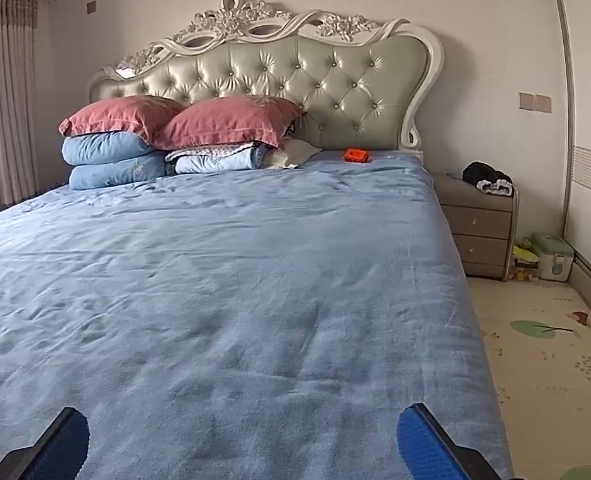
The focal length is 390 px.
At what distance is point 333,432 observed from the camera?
25.0 centimetres

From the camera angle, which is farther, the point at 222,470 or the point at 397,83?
the point at 397,83

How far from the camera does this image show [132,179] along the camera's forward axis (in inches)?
67.48

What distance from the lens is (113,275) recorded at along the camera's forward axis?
56.8 centimetres

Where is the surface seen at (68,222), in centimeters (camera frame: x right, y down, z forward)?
(-63.2, -6.7, 96.5)

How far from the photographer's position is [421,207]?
0.871 m

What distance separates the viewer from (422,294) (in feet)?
1.527

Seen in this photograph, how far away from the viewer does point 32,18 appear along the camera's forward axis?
76.01 inches

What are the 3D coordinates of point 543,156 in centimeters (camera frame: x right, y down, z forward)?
(135.2, -50.1, 177.5)

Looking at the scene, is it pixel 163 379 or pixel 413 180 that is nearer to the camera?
pixel 163 379

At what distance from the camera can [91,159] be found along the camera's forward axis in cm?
174.6

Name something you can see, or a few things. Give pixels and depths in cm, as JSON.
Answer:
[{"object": "green box", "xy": [553, 256], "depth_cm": 165.4}, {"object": "nightstand", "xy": [480, 231], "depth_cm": 163.8}]

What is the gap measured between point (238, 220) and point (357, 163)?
90.0cm

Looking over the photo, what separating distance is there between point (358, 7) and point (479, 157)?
99.5 centimetres

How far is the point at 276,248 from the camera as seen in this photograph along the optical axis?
2.070ft

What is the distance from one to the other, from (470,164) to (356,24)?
906 millimetres

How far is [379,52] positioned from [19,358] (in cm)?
192.4

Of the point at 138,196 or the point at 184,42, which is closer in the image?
the point at 138,196
